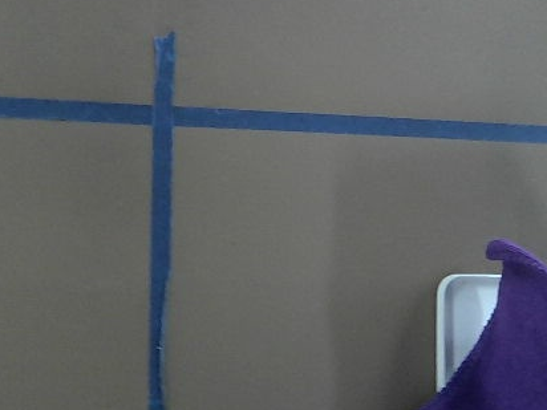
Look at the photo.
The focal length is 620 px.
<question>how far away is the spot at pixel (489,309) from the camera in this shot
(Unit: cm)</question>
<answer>Approximately 32.2 centimeters.</answer>
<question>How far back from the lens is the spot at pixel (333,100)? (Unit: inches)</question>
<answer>Approximately 12.5 inches.</answer>
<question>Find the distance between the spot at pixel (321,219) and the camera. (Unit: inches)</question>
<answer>About 12.4 inches from the camera.</answer>
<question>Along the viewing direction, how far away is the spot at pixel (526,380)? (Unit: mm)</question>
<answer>I'd say 279 millimeters.</answer>
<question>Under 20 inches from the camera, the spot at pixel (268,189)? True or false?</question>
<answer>True.</answer>
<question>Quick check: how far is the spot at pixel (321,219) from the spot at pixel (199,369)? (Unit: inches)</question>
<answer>Roughly 3.7 inches in a straight line.</answer>
